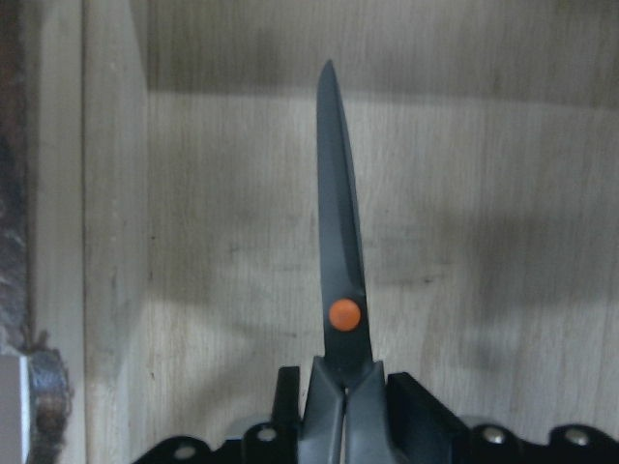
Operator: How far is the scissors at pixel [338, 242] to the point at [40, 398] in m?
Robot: I'd say 0.099 meters.
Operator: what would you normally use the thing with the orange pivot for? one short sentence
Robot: it's used for cutting things like paper or fabric.
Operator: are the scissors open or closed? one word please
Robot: closed
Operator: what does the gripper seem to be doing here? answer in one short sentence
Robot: it seems to be handling a pair of scissors over a wooden surface.
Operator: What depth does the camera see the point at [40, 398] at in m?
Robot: Approximately 0.128 meters.
